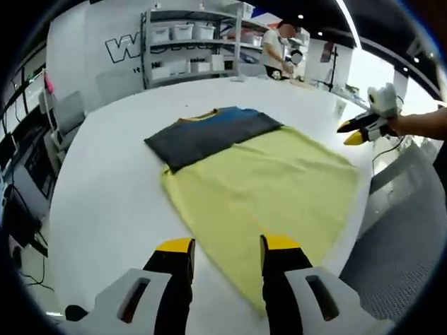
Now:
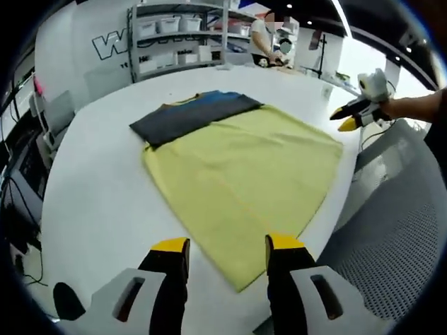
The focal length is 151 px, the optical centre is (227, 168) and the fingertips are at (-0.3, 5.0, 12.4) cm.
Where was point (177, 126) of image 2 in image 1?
[197, 146]
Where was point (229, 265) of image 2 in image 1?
[254, 293]
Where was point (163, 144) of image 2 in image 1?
[184, 167]
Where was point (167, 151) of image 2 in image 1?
[189, 174]
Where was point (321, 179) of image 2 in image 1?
[339, 208]
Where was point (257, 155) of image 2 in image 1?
[281, 183]
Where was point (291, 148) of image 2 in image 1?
[312, 175]
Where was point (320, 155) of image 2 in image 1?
[339, 183]
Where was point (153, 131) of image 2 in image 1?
[172, 152]
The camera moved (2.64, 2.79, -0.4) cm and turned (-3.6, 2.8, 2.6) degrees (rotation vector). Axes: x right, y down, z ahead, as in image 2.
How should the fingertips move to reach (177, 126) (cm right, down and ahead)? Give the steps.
Match in image 1: (197, 146)
Lens distortion: too large to triangulate
Depth by eye ≈ 28.9 cm
Right of the camera ≈ -10.3 cm
Down from the camera ≈ -8.8 cm
From the fingertips = (right, down, depth) - fingertips = (-10.3, -8.8, 28.9) - (-0.3, 5.0, 12.4) = (-10.0, -13.8, 16.5) cm
If I closed now, would that point be between the fingertips? no
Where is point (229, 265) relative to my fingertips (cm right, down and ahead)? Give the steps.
Match in image 1: (254, 293)
Lens distortion: too large to triangulate
Depth by eye ≈ 12.6 cm
Right of the camera ≈ 0.2 cm
Down from the camera ≈ 9.4 cm
From the fingertips = (right, down, depth) - fingertips = (0.2, 9.4, 12.6) - (-0.3, 5.0, 12.4) = (0.5, 4.4, 0.2) cm
If I closed now, would that point be between the fingertips? no
